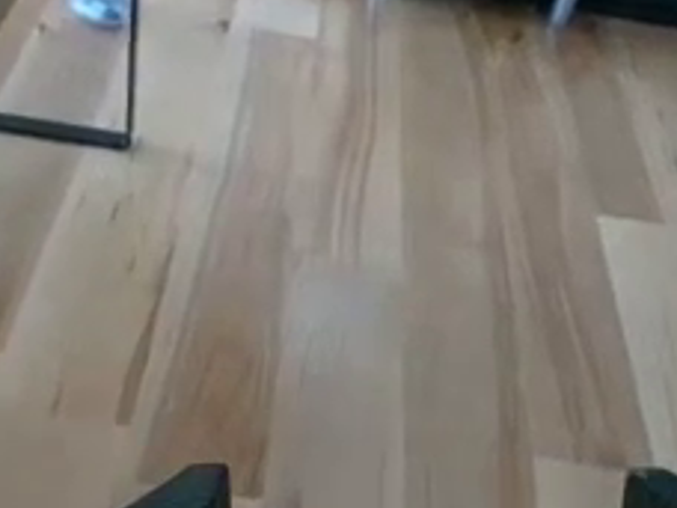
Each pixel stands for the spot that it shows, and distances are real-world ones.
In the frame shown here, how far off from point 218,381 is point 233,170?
11.8cm

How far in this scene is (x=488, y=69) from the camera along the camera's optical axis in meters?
0.511

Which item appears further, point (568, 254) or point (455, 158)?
point (455, 158)

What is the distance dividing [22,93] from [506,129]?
222 mm

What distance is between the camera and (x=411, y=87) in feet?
1.590

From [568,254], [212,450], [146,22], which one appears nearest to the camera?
[212,450]

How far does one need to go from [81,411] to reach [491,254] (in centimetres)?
17.7

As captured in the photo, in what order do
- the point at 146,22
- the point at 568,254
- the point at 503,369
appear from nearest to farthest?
1. the point at 503,369
2. the point at 568,254
3. the point at 146,22

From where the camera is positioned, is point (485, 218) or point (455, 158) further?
point (455, 158)

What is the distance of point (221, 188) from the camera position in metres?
0.398

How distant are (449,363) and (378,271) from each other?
0.168 feet

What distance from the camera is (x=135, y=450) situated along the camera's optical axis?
0.960 feet

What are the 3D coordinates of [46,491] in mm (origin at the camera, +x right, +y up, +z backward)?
(-85, -69, -276)

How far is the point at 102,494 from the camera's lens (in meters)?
0.278

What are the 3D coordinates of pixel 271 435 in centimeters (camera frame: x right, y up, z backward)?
(-2.1, -5.8, -30.5)

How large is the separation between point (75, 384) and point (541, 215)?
0.703 ft

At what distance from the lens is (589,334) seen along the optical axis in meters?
0.366

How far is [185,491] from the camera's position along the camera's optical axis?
9.5cm

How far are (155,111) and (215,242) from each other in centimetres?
9.0

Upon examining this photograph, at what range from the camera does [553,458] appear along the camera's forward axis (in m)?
0.315

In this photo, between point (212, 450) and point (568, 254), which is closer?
point (212, 450)

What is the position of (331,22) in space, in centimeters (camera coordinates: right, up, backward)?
(-0.4, 12.1, -52.2)

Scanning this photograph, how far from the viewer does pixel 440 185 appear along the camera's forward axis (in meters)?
0.424
